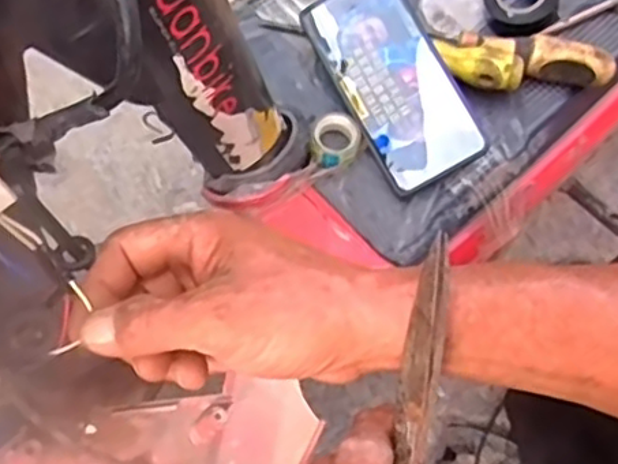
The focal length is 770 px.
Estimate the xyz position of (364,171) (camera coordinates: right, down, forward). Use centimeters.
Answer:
(4.1, -4.5, 56.8)

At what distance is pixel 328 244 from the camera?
54.1cm

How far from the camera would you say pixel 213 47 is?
1.267 feet

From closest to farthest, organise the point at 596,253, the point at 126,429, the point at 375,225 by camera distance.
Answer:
1. the point at 126,429
2. the point at 375,225
3. the point at 596,253

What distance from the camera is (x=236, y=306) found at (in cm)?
30.6

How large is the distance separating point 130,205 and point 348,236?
0.491 m

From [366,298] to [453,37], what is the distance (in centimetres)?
33.7

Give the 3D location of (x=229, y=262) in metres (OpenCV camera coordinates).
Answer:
(-0.033, 0.013, 0.322)

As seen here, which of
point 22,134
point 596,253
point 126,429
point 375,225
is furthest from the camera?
point 596,253

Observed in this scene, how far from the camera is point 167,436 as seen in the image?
1.601ft

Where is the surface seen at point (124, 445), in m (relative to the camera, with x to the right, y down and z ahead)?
(-0.112, 0.130, 0.473)

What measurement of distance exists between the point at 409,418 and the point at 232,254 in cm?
10.0

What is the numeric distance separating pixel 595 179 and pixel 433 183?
47.3cm

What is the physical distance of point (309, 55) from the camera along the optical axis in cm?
60.8

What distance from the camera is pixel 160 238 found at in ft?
1.117

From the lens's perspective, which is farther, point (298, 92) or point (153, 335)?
point (298, 92)

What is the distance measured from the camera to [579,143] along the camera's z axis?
2.025 ft

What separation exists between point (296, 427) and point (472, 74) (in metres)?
0.288

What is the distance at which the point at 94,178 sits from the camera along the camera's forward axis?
0.973m

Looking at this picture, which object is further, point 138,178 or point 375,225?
point 138,178

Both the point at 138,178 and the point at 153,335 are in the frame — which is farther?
the point at 138,178

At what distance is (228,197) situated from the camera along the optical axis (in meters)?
0.526

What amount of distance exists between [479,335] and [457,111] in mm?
268
